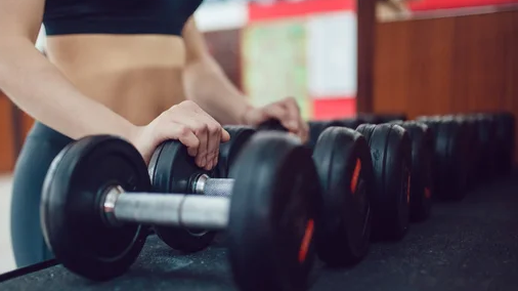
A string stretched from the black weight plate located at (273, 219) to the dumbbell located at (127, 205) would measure 171 mm.
